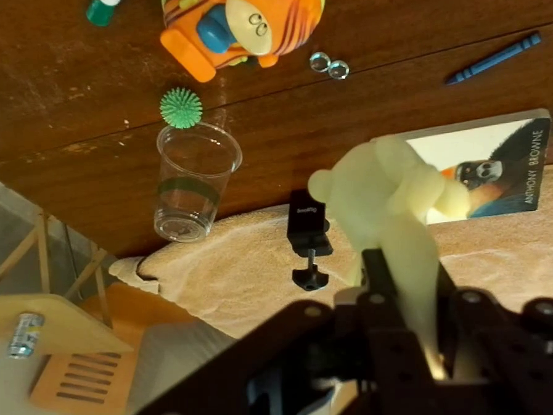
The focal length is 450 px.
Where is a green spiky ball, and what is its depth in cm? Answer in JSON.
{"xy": [180, 107], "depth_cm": 42.7}
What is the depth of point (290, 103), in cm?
45.2
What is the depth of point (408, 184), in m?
0.17
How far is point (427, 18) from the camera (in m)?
0.37
